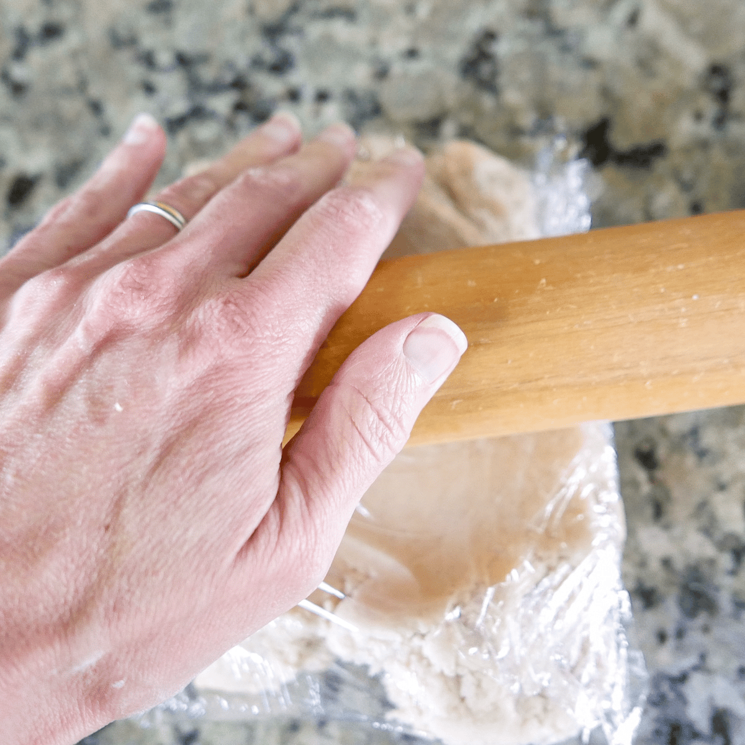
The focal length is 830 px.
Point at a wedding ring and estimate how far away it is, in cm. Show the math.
Pixel: (161, 212)
Endpoints: (134, 205), (185, 220)
Apparent size = √((185 - 134)² + (220 - 205)²) = 53 px
Real size ≈ 1.8 cm
Distance = focal length · real size / apparent size = 830 · 1.8 / 53 = 28.2 cm
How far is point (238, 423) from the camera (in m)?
0.221
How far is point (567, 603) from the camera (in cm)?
28.5
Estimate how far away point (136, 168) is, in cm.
32.7
